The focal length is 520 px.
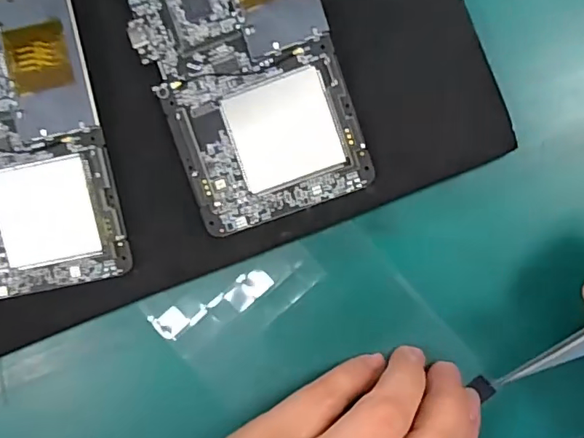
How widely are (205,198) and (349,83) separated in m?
0.074

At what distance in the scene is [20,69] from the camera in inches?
8.11

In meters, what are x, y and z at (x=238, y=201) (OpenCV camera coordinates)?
(-0.022, -0.007, 0.213)

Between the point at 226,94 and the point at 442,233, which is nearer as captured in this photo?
the point at 226,94

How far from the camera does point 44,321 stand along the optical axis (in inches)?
8.89

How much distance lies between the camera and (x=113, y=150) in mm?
216

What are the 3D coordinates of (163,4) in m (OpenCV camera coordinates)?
(-0.051, -0.084, 0.207)

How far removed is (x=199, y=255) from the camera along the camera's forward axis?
21.6 cm

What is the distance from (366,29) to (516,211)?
0.103 meters

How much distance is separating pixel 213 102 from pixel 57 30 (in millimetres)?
67

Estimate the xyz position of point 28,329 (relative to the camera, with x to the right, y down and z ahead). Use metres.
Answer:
(-0.118, 0.050, 0.226)

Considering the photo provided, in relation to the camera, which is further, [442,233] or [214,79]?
[442,233]

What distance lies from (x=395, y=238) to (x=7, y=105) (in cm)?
17.2

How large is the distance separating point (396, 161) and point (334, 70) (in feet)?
0.145

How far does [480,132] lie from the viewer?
8.45 inches

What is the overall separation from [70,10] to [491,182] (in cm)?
19.1

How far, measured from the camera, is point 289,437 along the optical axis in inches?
7.29

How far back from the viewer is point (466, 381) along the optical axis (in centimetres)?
22.0

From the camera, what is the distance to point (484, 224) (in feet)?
0.761

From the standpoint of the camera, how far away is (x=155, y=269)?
0.219 m
